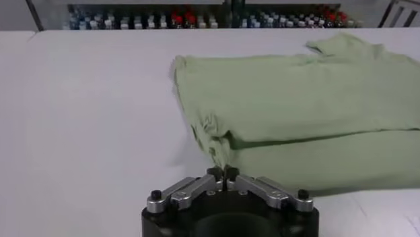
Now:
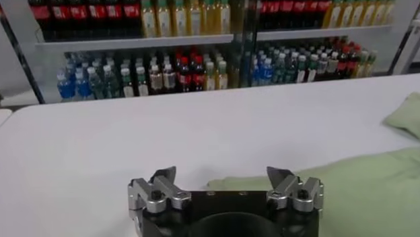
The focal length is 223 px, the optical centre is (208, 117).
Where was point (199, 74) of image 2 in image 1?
hidden
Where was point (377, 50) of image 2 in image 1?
[363, 20]
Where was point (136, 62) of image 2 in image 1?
[135, 19]
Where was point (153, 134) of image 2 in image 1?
[138, 51]
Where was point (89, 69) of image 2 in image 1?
[91, 22]
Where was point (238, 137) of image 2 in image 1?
[198, 55]
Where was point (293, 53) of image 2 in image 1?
[282, 19]
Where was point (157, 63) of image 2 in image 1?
[154, 22]
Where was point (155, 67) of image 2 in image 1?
[152, 24]
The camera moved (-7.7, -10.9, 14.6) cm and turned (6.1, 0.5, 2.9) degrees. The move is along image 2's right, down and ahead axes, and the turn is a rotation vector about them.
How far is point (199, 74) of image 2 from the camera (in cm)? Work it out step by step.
Match in image 1: hidden, so can't triangulate
Estimated depth ≈ 118.7 cm
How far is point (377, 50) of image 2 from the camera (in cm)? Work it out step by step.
Match in image 1: (363, 20)
Lens distortion: small
Without the rotation = (363, 20) rotated by (-6.1, -0.5, -2.9) degrees = (350, 40)
Parallax in x = 350 − 377 = -27 px
Pixels from centre = 350 − 208 = 142 px
Depth = (focal length × move right − pixels from centre × move ahead) ÷ parallax = (223 × (-7.7) − 142 × 14.6) ÷ (-27) = (-1717.1 − 2073.2) ÷ (-27) = -3790.3 ÷ (-27) = 140.4 cm
